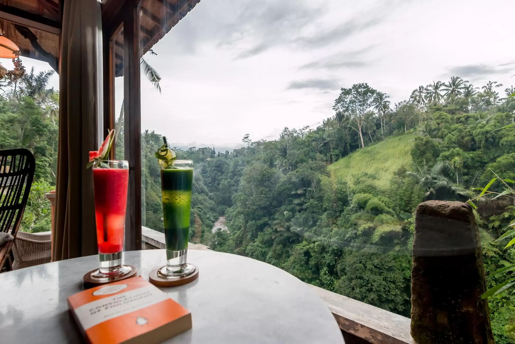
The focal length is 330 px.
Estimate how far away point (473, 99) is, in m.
0.670
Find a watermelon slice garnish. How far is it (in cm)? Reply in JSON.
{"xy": [102, 149], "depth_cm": 59.4}
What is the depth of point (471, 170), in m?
0.654
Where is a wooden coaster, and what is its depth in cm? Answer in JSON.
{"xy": [100, 282], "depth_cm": 53.2}
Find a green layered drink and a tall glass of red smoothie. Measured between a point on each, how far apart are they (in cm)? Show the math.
Green layered drink: pixel (176, 211), depth ≈ 55.0 cm
Tall glass of red smoothie: pixel (110, 214), depth ≈ 56.4 cm
Gap across the image ≈ 11.7 cm
Depth gap = 56.4 - 55.0 = 1.4 cm
Distance = √(gap across the image² + depth gap²) = √(11.7² + 1.4²) = 11.8 cm
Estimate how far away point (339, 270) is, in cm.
89.0
